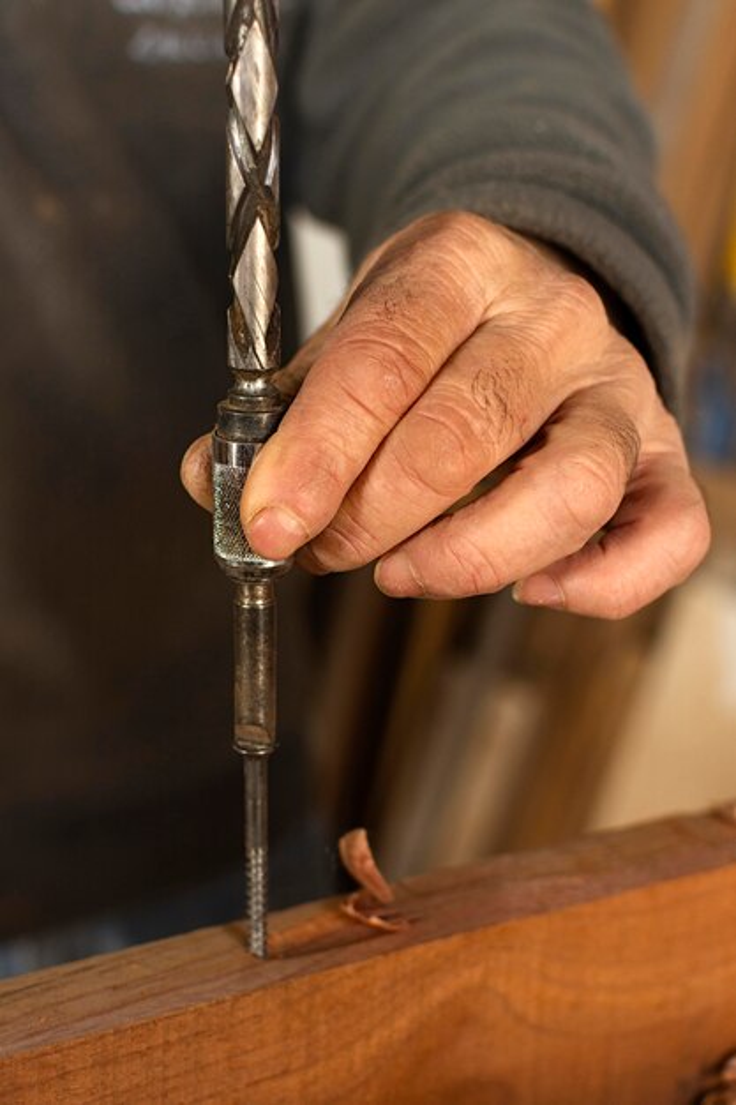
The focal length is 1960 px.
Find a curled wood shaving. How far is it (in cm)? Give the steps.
Pixel: (369, 887)
Opposite edges: (348, 834), (385, 931)
Span in the image = sqrt((385 - 348)**2 + (931 - 834)**2) = 104 px
Real span ~ 2.2 cm
Distance from the camera = focal length * real span / span in the image = 1960 * 2.2 / 104 = 41.5 cm
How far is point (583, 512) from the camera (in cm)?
38.7
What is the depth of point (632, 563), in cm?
41.3
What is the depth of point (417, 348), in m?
0.376
